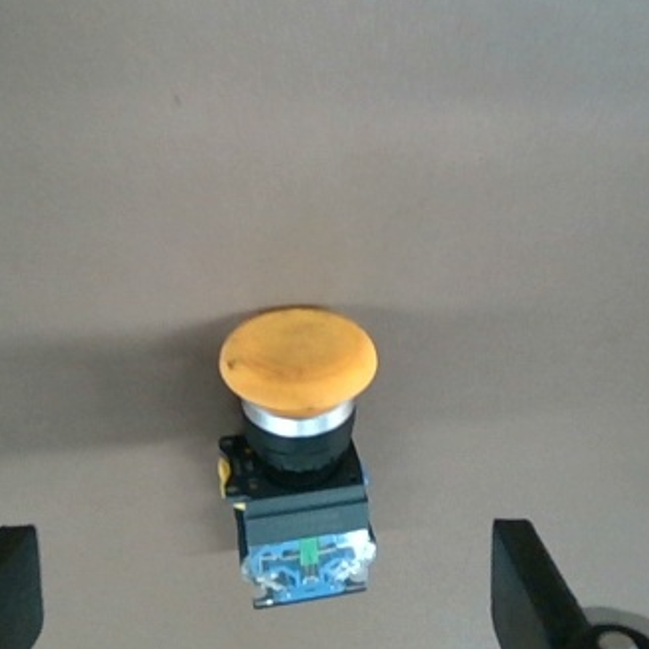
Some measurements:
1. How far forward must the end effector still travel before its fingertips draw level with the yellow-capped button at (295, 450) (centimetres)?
Roughly 2.8 cm ahead of the tips.
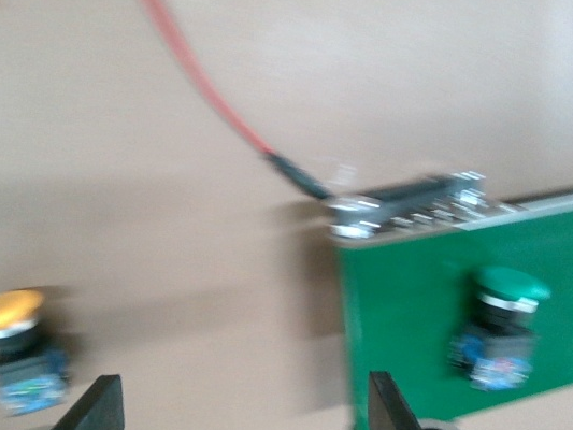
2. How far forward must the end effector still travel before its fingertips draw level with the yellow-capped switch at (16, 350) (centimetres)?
Roughly 10.2 cm ahead of the tips.
